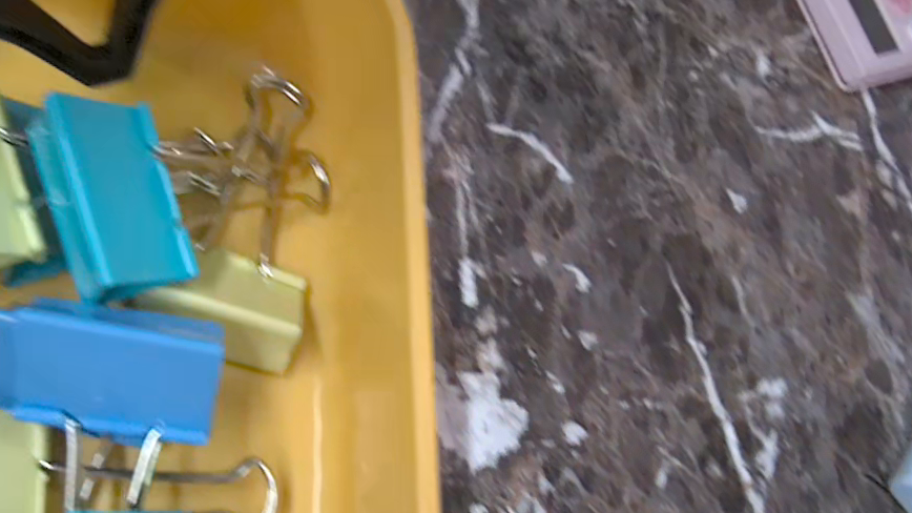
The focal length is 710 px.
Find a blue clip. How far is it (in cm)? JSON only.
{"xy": [117, 372], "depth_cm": 18.6}
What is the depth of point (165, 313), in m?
0.21
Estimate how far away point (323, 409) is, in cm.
24.0
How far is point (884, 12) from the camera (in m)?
0.38
